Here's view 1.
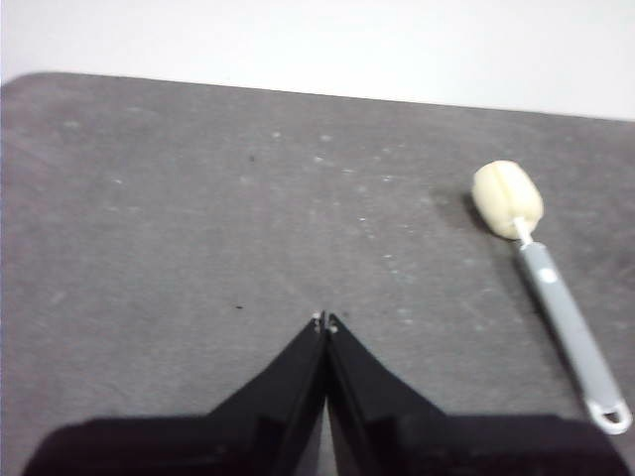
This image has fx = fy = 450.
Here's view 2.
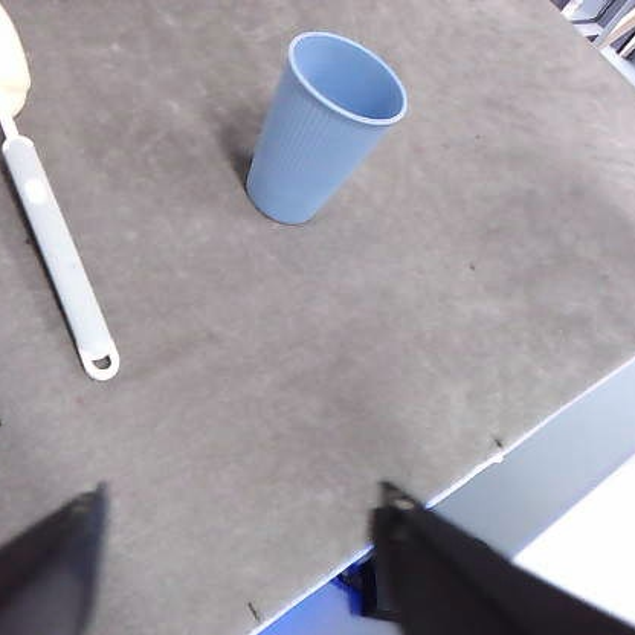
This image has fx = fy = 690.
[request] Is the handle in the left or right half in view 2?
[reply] left
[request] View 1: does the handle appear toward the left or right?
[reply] right
